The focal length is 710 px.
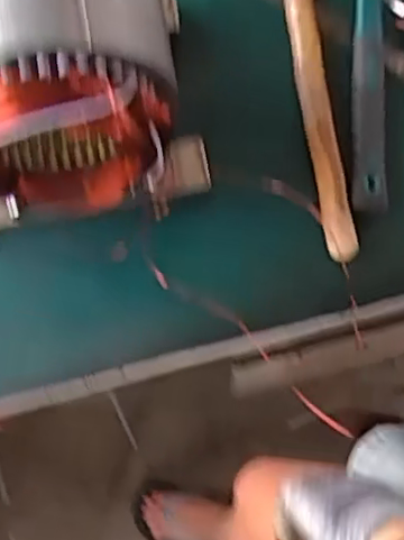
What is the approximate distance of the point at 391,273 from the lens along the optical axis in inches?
21.38

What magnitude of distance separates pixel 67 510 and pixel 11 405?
726mm

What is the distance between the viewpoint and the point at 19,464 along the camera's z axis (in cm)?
117.7

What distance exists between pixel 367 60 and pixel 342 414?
79.0 cm

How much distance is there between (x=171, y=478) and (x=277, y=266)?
2.474ft

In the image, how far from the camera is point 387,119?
0.606m

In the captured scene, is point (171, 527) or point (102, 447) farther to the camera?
point (102, 447)

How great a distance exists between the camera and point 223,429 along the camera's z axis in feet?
3.991

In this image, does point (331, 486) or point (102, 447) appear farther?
point (102, 447)

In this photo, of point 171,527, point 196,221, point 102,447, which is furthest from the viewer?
point 102,447

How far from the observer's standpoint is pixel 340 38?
2.052 ft

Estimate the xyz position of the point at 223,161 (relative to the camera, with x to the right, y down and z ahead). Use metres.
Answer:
(0.016, -0.082, 0.550)

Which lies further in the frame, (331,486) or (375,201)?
(375,201)

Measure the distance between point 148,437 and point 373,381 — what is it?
0.395 metres

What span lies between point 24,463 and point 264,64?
0.845 m

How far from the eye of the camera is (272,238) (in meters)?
0.542

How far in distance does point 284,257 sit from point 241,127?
11.0 cm

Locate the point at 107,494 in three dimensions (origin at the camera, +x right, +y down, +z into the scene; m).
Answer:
(-0.163, 0.387, 1.194)

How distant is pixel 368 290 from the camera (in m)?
0.538

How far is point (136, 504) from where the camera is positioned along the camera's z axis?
3.842 feet

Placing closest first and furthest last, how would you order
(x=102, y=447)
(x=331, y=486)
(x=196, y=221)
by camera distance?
(x=331, y=486) < (x=196, y=221) < (x=102, y=447)

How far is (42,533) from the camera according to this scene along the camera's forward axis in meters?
1.160

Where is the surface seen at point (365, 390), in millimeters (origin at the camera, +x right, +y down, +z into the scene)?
(278, 207, 1218)
